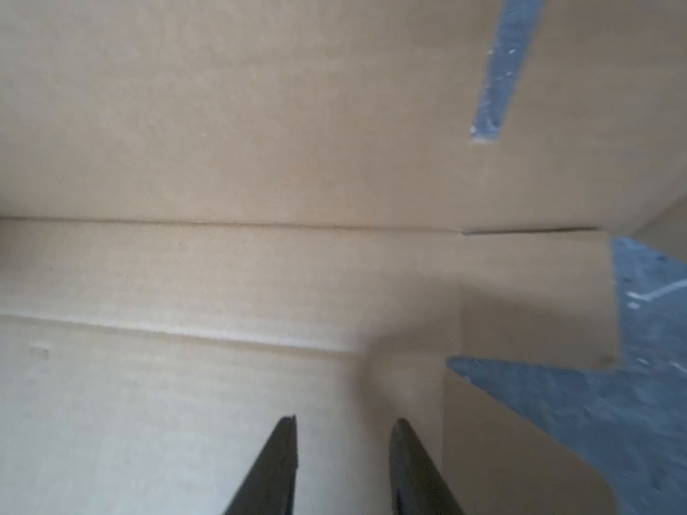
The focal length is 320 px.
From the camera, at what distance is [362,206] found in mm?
118

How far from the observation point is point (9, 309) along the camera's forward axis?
0.156 metres

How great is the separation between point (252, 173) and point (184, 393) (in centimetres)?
8.8

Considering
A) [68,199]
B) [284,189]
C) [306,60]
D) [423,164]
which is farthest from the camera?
[68,199]

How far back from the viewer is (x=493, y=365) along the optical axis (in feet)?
0.387

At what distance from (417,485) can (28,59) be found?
0.406 feet

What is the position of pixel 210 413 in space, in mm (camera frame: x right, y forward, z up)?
(-52, 127, -57)

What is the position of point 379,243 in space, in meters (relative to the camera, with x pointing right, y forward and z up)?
(0.014, 0.131, 0.005)

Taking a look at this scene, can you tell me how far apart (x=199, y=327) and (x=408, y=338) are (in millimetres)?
86

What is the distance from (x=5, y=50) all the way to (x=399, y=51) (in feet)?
0.288

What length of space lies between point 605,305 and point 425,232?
6.8 centimetres

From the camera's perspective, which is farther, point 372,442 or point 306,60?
point 372,442

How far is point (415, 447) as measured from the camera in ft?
0.256

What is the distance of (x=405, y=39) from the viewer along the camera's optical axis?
6.2cm

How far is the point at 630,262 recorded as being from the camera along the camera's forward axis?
119 mm

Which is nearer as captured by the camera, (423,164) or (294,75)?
(294,75)

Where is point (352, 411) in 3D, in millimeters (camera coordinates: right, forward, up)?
(3, 120, -53)

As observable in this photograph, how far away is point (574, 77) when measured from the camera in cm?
6.5

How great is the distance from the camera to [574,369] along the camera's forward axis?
0.378ft

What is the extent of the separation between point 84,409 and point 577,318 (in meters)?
0.197

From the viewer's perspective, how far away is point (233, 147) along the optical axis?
94 mm

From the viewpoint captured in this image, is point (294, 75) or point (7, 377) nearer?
point (294, 75)

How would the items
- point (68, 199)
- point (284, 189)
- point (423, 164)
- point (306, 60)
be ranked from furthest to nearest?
1. point (68, 199)
2. point (284, 189)
3. point (423, 164)
4. point (306, 60)
